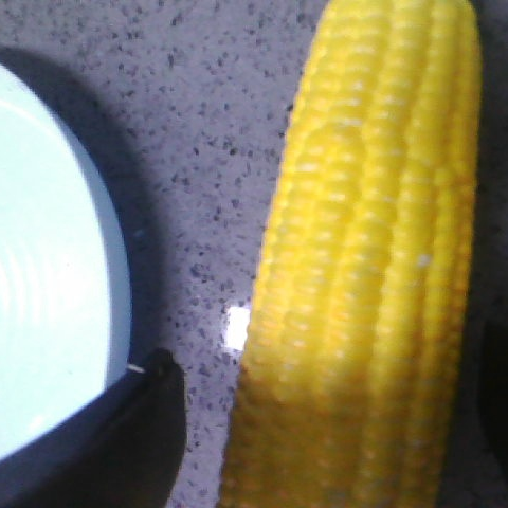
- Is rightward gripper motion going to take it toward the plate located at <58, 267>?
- no
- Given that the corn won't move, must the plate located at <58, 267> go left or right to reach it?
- right
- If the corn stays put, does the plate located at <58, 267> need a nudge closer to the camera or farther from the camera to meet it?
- closer
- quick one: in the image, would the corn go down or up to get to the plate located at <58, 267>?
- up
